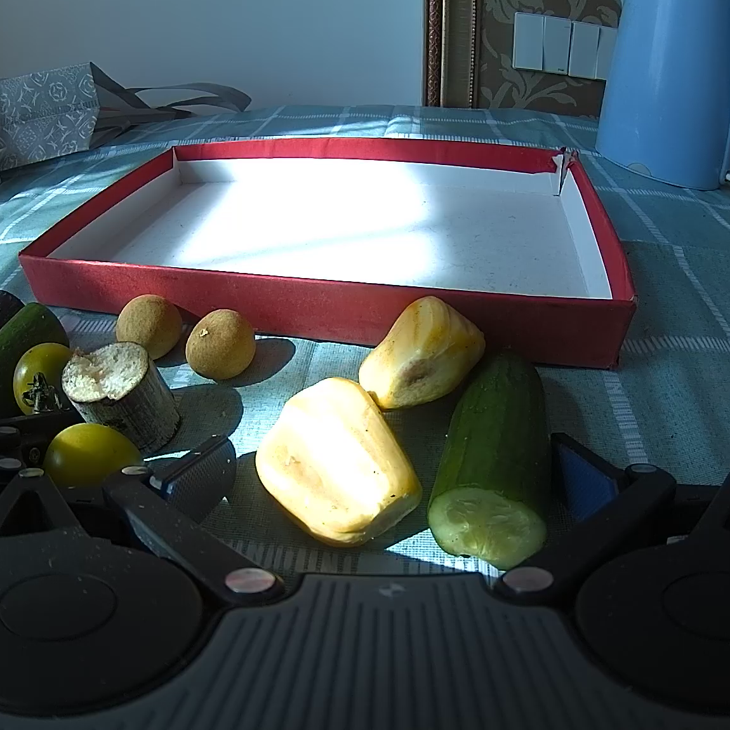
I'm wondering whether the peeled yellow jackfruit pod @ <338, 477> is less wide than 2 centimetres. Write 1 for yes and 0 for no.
0

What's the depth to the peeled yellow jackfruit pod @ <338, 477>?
about 12.8 centimetres

